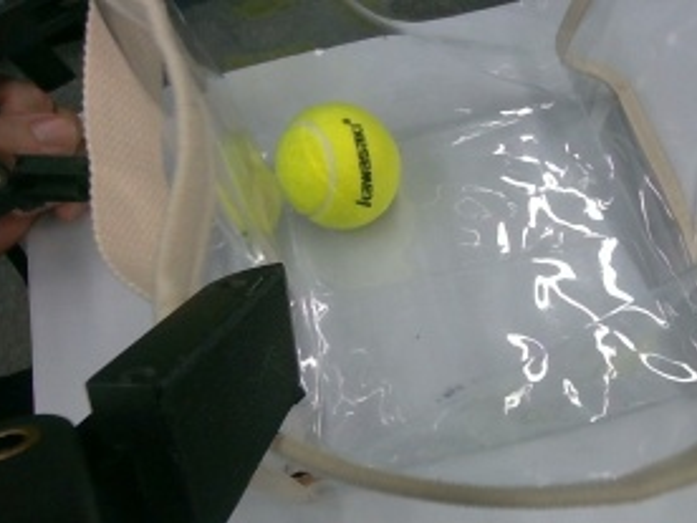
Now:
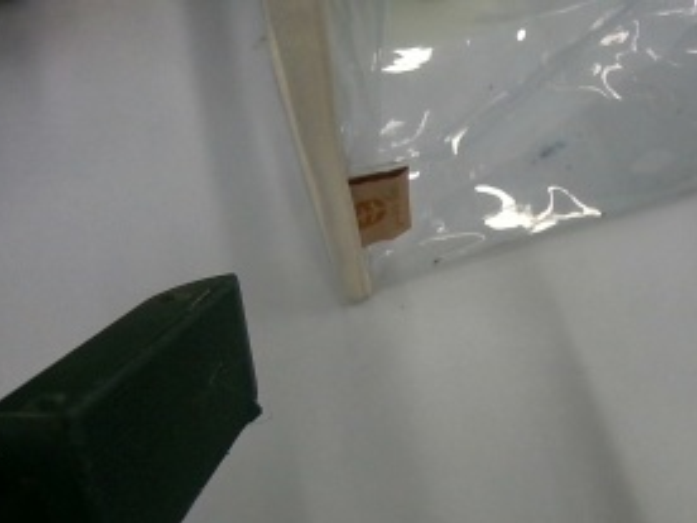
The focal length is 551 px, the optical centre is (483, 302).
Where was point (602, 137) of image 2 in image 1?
[490, 383]
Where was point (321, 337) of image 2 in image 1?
out of view
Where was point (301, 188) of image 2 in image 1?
hidden
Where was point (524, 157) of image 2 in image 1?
[431, 396]
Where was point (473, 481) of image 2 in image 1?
out of view
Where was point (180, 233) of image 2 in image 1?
hidden
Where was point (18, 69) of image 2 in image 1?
[75, 284]
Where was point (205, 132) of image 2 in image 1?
hidden
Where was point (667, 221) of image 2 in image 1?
[527, 454]
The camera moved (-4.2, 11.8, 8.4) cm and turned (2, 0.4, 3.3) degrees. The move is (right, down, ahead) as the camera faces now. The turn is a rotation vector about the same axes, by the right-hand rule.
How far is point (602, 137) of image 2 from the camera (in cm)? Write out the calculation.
In image 1: (490, 383)
Lens distortion: small
With the camera's turn undone = (490, 383) rotated by (-2, -0.4, -3.3) degrees = (491, 402)
Disparity in y = 402 - 137 = 265 px
Pixels from centre = 402 - 302 = 100 px
Depth = (focal length * move down - pixels from centre * move ahead) / disparity = (551 * 11.8 - 100 * 8.4) / 265 = (6501.8 - 840) / 265 = 5661.8 / 265 = 21.4 cm
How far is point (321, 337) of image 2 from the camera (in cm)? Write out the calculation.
In image 1: out of view, so can't triangulate
Depth: about 19.1 cm
